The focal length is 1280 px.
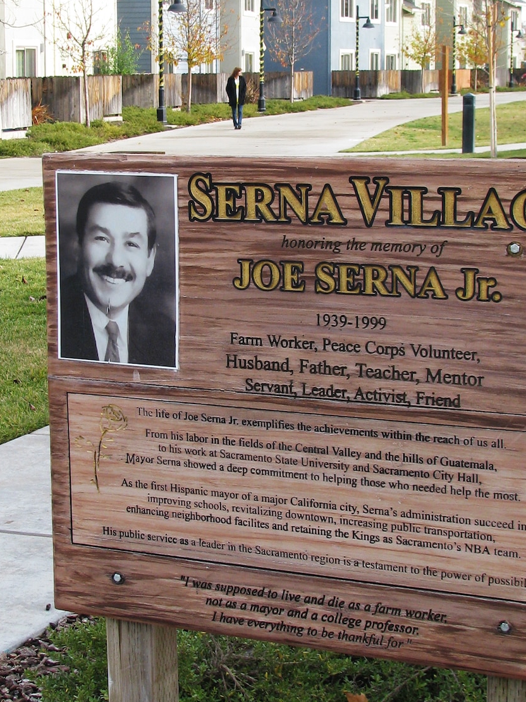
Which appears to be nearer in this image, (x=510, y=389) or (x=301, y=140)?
(x=510, y=389)

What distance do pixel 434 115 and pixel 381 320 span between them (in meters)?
40.1

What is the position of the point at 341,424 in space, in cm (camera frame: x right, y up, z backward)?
(15, -14, -248)

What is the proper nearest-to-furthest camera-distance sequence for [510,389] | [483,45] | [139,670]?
[510,389]
[139,670]
[483,45]

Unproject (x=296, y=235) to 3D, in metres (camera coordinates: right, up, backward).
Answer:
(0.07, 0.22, -2.48)

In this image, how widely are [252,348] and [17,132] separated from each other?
1247 inches

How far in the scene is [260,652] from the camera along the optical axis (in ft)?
11.6

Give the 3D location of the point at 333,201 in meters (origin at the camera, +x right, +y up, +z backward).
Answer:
(0.13, 0.29, -2.44)

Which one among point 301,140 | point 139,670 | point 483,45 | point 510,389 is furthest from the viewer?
point 483,45

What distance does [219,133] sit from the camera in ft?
119

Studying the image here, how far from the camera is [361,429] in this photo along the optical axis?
2465mm

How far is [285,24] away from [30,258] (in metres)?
53.8

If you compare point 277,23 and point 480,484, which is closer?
point 480,484

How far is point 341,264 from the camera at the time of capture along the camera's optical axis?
245cm

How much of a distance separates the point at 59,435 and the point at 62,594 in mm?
355

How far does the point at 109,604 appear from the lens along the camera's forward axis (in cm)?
276

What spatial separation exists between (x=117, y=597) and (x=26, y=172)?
21429 millimetres

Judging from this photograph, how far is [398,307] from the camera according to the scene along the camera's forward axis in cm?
240

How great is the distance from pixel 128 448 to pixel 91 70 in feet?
141

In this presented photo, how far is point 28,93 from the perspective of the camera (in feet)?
111

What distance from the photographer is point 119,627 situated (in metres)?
2.79

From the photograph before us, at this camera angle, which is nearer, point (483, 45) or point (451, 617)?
point (451, 617)

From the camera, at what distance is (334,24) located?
67038mm
